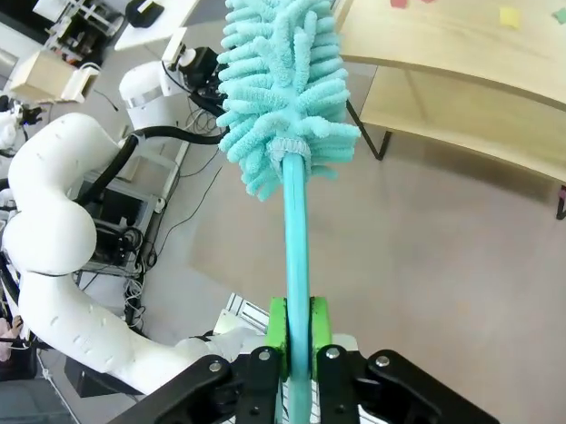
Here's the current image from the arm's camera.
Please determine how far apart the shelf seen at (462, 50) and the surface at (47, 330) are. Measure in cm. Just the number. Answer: 64.6
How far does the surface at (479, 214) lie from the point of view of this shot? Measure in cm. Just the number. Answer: 54.0
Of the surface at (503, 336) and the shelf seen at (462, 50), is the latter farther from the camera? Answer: No.
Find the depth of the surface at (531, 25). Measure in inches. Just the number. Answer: 9.7
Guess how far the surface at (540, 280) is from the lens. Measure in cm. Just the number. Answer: 45.4
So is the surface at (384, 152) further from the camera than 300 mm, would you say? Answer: Yes.
